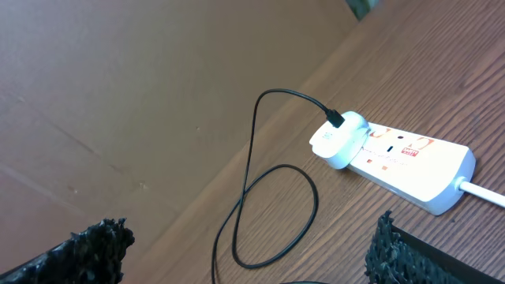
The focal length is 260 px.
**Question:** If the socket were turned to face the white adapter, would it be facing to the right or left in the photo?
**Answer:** left

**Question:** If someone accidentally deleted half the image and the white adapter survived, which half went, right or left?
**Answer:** left

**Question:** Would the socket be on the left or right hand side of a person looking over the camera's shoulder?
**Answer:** right

